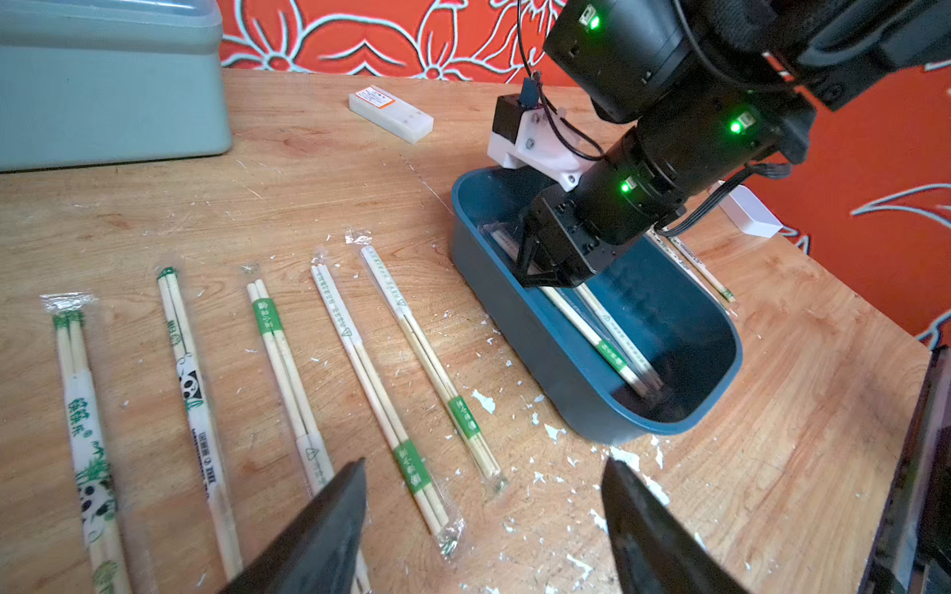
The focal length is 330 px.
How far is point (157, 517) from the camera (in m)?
0.160
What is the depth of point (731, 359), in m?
0.246
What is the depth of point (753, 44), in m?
0.150
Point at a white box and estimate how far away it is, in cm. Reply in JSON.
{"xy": [741, 205], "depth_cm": 56.6}
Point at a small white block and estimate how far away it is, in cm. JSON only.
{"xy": [374, 104], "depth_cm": 41.3}
